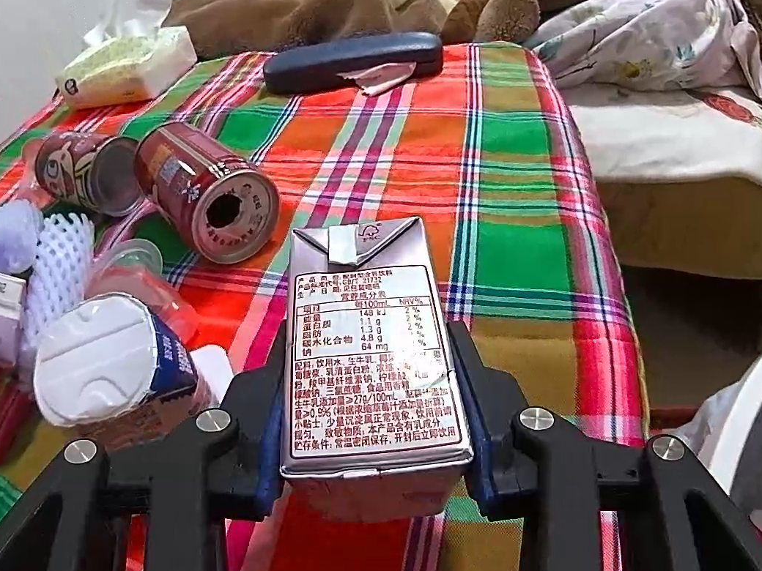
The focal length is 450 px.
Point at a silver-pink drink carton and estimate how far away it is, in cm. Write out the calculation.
Pixel: (368, 324)
Endpoints: (285, 379), (452, 363)
Size in pixels = sqrt((452 - 285)**2 + (379 - 363)**2) = 168 px
True size ~ 3.4 cm
Distance from the camera = focal length * true size / size in pixels = 450 * 3.4 / 168 = 9.1 cm
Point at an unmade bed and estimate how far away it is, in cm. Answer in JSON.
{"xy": [708, 90], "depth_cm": 52.4}
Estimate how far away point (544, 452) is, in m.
0.07
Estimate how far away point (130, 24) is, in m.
0.40
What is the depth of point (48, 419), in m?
0.09
